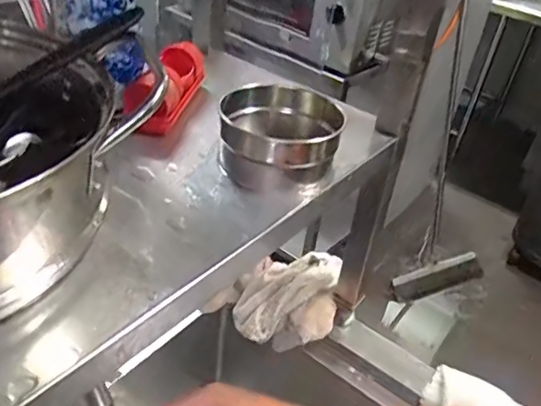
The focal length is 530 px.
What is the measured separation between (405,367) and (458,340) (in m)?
1.544

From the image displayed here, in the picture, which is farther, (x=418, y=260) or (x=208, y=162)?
(x=418, y=260)

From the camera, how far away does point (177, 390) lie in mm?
836

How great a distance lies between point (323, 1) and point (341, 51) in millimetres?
140

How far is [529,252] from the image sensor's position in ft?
7.413

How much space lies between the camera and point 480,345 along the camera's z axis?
2.091m

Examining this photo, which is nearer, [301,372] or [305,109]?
[305,109]

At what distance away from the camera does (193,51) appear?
556mm

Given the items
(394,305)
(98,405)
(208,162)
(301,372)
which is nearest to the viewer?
(98,405)

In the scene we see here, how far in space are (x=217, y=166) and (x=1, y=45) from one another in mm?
195

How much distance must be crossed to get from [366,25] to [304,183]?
1.053m

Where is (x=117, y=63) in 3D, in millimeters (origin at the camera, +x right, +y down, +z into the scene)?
(-139, -127, 481)

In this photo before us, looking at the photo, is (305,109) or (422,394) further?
(422,394)

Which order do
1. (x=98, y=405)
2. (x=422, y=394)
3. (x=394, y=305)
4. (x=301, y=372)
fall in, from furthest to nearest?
(x=394, y=305)
(x=301, y=372)
(x=422, y=394)
(x=98, y=405)

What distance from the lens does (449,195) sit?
2.527 meters

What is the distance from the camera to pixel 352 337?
0.717 meters

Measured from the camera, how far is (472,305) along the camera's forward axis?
6.970 ft

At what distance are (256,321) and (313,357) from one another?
92mm

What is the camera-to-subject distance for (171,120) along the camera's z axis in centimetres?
48.7

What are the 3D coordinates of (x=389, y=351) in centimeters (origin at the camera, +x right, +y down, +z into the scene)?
(15.8, 19.7, 70.4)

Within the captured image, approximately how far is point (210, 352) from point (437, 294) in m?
1.440

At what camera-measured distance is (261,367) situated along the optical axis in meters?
0.791

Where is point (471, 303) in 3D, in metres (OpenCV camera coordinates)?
(0.807, 0.404, 2.126)
